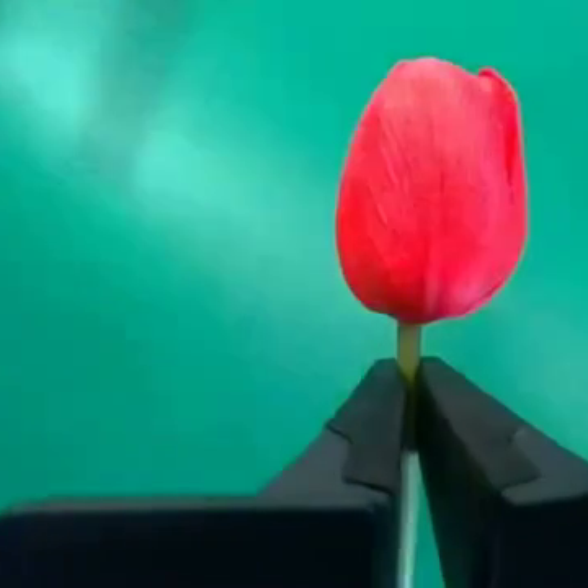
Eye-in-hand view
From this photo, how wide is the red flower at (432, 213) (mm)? In reality, the red flower at (432, 213) is 34 mm wide.
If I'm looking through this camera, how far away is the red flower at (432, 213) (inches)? In camera coordinates, the red flower at (432, 213) has a depth of 3.6 in.
